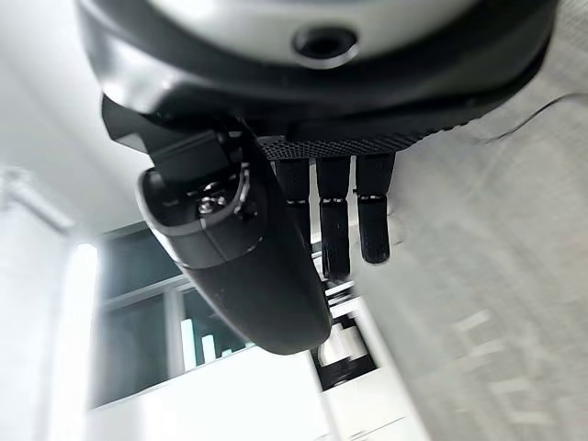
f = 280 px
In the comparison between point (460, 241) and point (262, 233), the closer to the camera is point (262, 233).
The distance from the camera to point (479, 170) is 34.4 inches.
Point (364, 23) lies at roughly 2.3 inches from the camera.
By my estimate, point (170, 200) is 2.9 inches from the camera.
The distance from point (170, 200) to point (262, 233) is 1.0 inches.
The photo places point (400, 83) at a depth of 2.4 inches.
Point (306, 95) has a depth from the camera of 2.5 inches.
